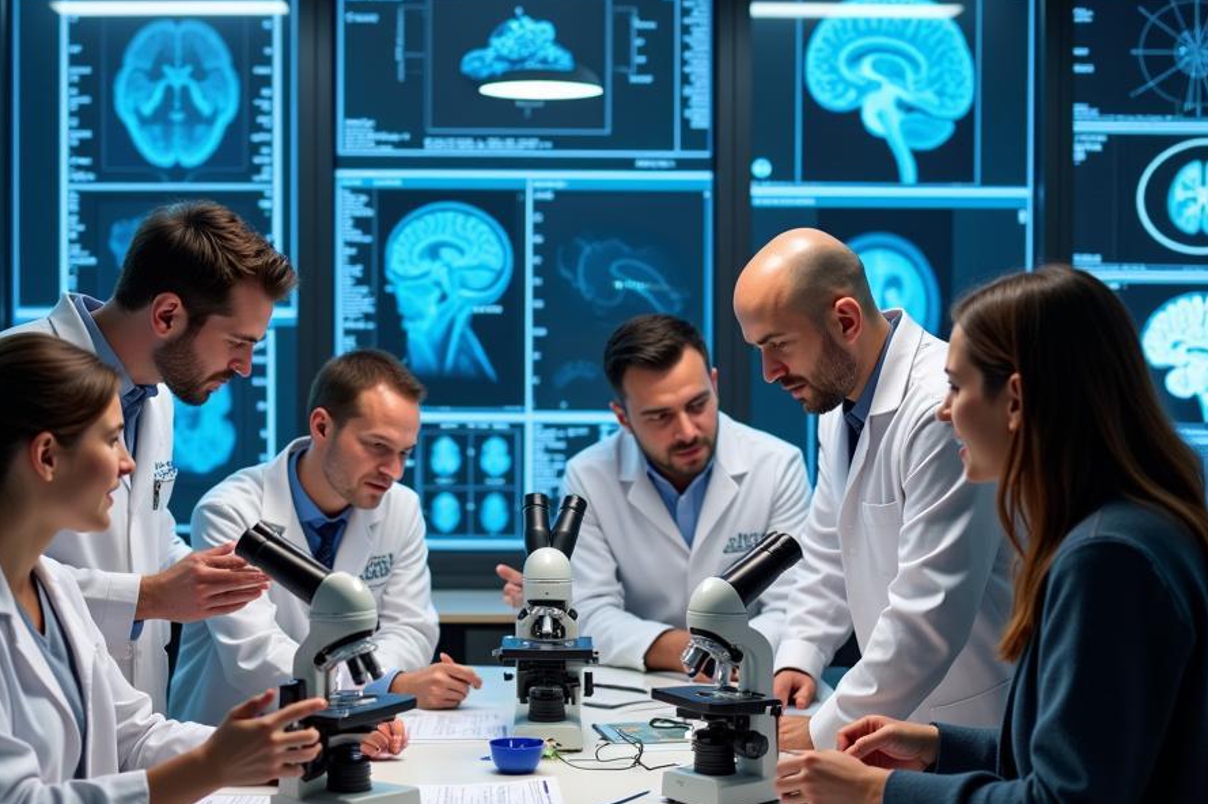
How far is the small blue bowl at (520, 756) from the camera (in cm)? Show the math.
Opposite edges: (489, 751), (544, 751)
Physical size ~ 8.1 cm
Size in pixels = 544 - 489 = 55 px
Focal length ~ 1480 px
Depth = focal length * physical size / size in pixels = 1480 * 8.1 / 55 = 218.0 cm
